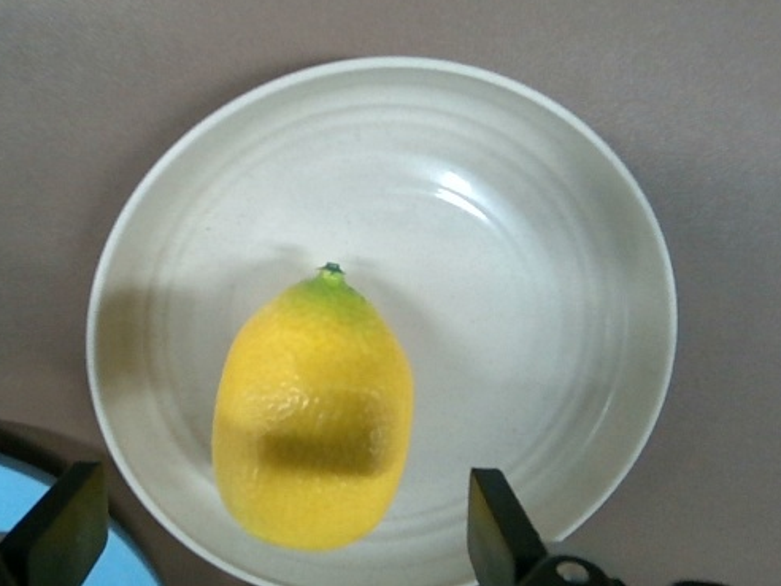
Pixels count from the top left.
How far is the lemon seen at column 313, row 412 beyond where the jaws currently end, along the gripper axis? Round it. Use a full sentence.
The gripper's remaining advance to be level with the lemon seen at column 313, row 412 is 1 centimetre.

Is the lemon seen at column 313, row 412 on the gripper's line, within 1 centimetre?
No

